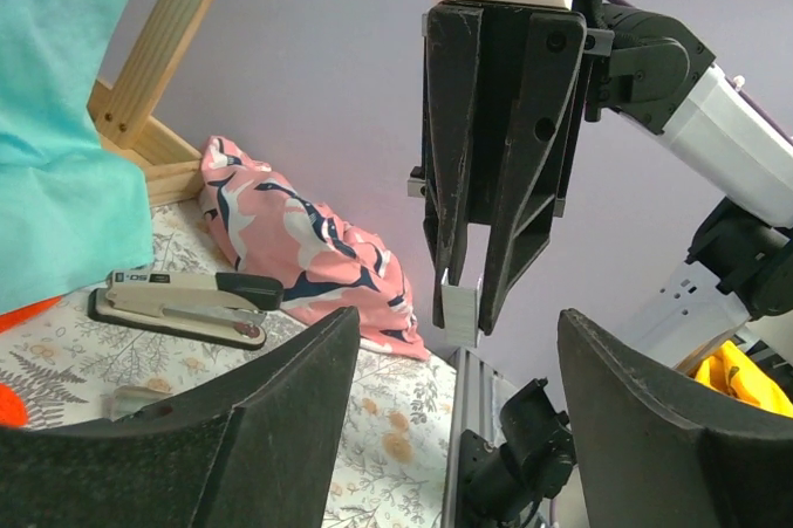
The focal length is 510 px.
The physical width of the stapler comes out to 6 centimeters.
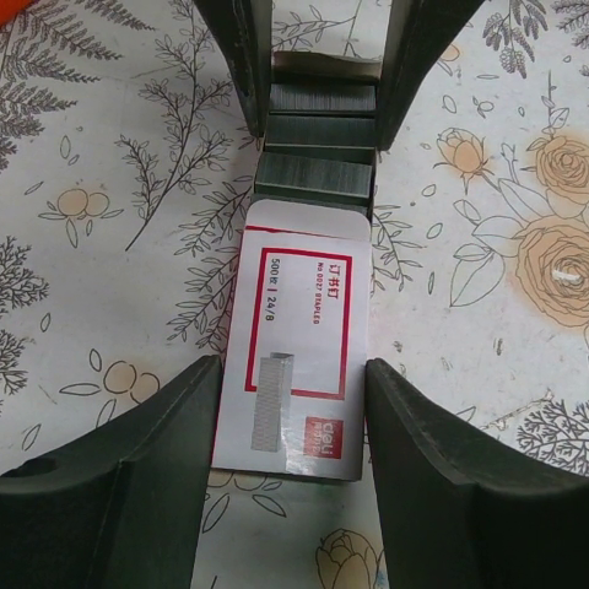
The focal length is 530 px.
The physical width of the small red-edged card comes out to 4 centimeters.
